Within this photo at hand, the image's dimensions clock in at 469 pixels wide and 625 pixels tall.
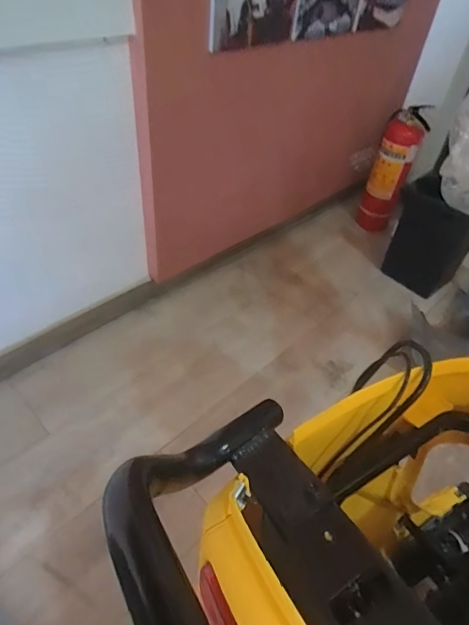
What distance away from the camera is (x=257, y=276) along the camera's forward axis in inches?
53.59

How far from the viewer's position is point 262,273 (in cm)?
138.0

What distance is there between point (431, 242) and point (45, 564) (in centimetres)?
127.0

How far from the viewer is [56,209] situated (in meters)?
0.89

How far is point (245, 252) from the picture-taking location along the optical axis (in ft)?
4.66

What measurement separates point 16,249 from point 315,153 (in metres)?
1.06

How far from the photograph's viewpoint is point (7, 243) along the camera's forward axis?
0.87 meters

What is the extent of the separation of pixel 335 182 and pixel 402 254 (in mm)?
450

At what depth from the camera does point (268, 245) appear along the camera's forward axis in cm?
147.4

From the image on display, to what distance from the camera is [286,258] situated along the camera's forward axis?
1.44m

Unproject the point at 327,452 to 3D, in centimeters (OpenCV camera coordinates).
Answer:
(9.4, 14.2, 41.8)

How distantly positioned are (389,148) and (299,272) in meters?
0.53

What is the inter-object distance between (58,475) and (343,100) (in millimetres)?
1336

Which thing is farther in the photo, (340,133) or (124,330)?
(340,133)

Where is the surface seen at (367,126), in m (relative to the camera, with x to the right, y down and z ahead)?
(0.477, -0.665, 1.474)

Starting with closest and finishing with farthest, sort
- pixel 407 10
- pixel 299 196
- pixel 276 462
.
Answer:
pixel 276 462 → pixel 407 10 → pixel 299 196

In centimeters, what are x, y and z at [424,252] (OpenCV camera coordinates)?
(59.5, -18.6, 128.8)

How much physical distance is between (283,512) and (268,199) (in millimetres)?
1492

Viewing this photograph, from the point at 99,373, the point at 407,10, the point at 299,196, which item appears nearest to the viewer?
the point at 99,373

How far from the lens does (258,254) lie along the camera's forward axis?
142.9 cm

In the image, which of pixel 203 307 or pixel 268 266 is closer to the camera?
pixel 203 307

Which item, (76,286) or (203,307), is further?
(203,307)

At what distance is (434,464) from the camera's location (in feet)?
3.32
